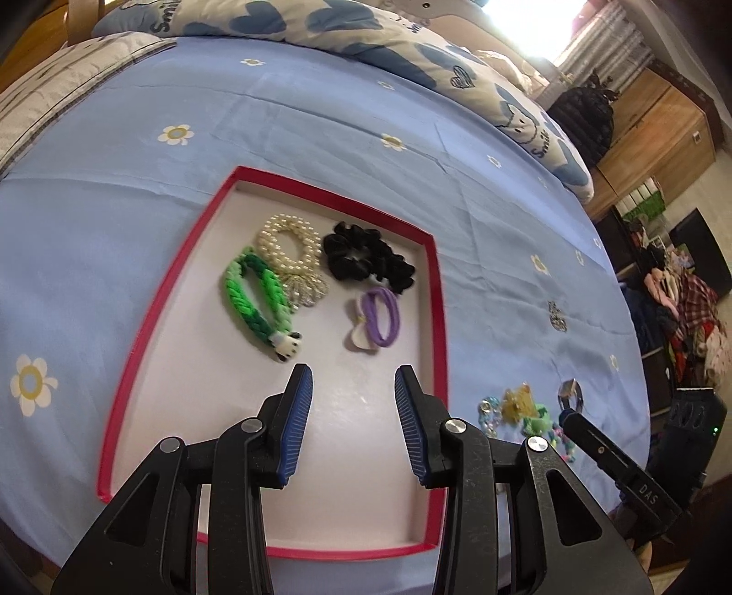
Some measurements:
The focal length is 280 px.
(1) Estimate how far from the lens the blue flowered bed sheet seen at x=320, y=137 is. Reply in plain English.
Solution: The blue flowered bed sheet seen at x=320, y=137 sits about 33.8cm away.
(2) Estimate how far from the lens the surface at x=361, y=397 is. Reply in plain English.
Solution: The surface at x=361, y=397 sits about 20.1cm away.
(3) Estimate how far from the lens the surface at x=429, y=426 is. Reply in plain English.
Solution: The surface at x=429, y=426 sits about 8.0cm away.
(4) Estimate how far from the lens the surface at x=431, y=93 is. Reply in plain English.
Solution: The surface at x=431, y=93 sits about 61.8cm away.
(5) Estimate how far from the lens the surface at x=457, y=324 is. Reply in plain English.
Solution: The surface at x=457, y=324 sits about 27.8cm away.
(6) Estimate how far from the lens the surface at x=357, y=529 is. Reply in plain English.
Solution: The surface at x=357, y=529 sits about 14.8cm away.
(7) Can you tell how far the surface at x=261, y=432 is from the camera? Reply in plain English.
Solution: 7.4cm, roughly.
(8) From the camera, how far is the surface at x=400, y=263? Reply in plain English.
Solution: Approximately 24.6cm.
